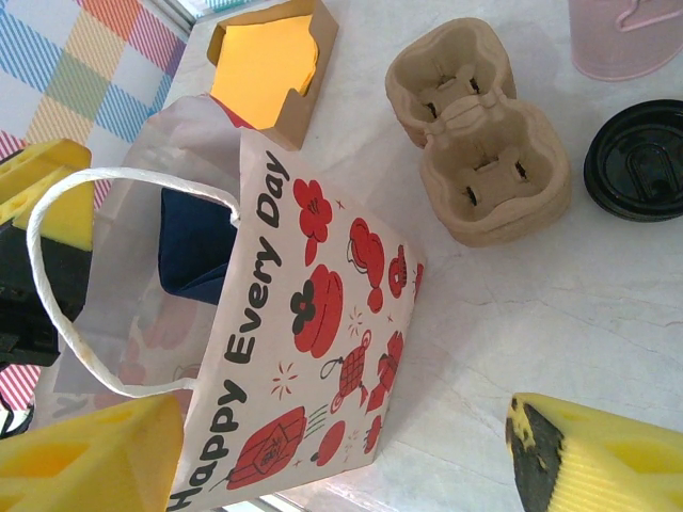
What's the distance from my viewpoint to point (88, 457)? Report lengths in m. roughly 0.07 m
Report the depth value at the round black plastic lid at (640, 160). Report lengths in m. roughly 0.33 m
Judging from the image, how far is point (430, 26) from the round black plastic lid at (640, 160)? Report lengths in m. roughly 0.31 m
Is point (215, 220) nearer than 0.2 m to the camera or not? no
